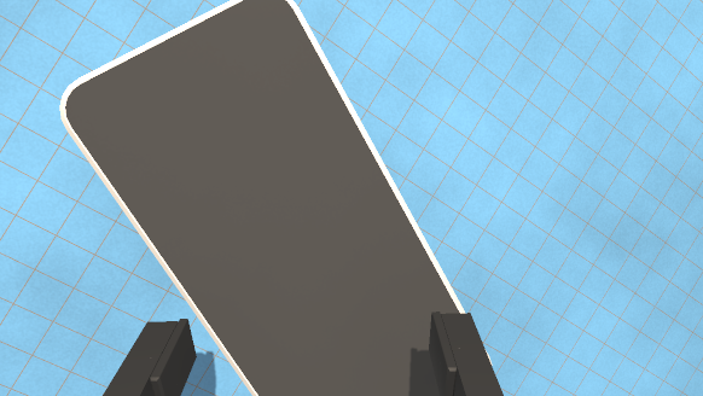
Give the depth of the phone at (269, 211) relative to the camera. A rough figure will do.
127 millimeters

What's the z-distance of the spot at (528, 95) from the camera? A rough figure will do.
147 millimeters

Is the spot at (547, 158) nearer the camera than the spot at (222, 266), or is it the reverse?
the spot at (222, 266)

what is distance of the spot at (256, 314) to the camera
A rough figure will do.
129 millimeters

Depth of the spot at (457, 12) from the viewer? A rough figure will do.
139 millimeters

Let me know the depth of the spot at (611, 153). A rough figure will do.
155 millimeters

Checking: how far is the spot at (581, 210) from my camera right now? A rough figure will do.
155 millimeters

